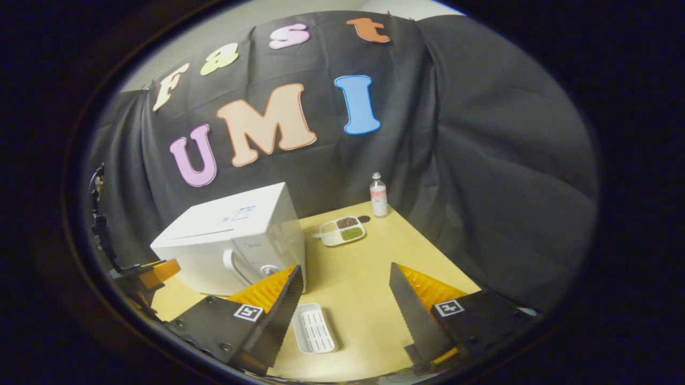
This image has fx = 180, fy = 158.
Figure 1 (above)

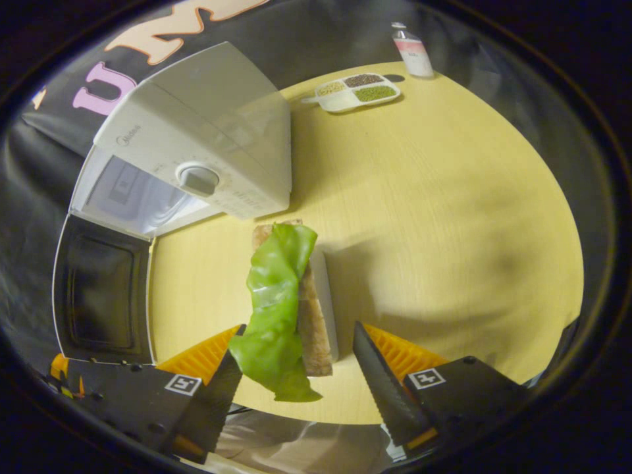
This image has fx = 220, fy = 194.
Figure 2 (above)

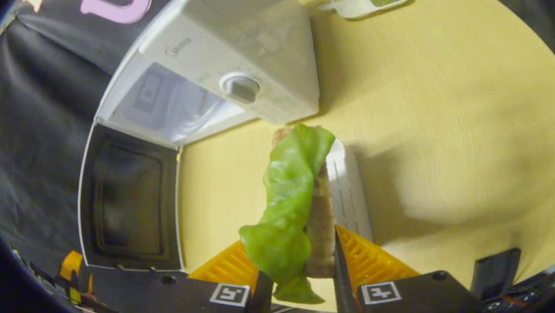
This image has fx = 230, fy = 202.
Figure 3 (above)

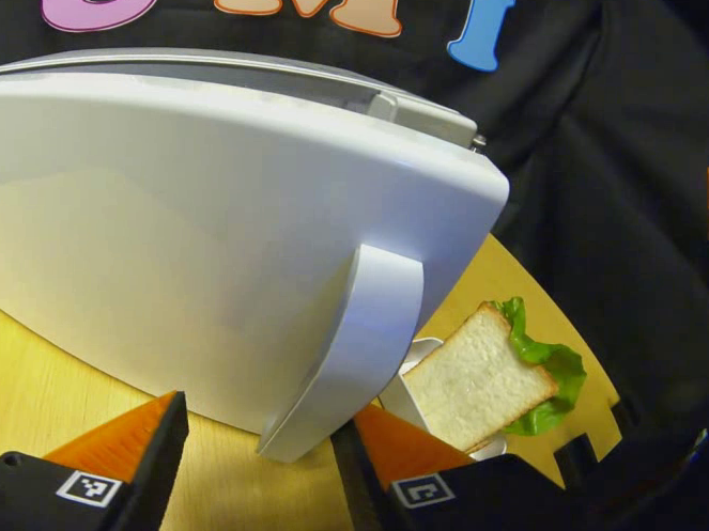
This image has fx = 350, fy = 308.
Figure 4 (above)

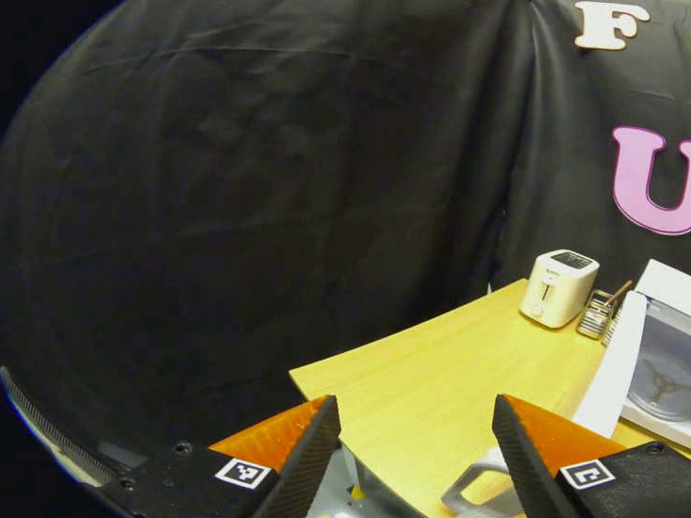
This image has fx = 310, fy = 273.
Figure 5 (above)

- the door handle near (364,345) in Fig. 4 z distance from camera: 0.093 meters
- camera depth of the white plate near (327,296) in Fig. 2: 0.208 meters
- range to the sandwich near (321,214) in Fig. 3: 0.123 meters
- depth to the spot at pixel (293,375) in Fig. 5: 0.435 meters
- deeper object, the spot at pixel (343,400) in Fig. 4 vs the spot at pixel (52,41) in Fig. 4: The spot at pixel (52,41) in Fig. 4
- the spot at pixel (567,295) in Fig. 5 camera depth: 0.510 meters
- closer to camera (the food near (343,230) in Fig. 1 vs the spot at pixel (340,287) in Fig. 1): The spot at pixel (340,287) in Fig. 1
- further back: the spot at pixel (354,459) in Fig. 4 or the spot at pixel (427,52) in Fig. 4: The spot at pixel (427,52) in Fig. 4
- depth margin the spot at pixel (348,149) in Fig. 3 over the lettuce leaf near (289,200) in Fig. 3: 0.145 meters
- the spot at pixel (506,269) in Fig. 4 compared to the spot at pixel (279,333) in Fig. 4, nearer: The spot at pixel (279,333) in Fig. 4
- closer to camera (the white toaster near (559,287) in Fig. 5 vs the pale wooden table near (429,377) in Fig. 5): The pale wooden table
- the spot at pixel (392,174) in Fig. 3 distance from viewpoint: 0.226 meters
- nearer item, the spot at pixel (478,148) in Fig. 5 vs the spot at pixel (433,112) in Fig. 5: The spot at pixel (433,112) in Fig. 5
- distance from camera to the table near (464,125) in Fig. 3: 0.178 meters
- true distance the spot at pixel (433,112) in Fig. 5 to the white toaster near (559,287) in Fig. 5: 0.542 meters
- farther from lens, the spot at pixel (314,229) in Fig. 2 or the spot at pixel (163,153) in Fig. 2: The spot at pixel (314,229) in Fig. 2
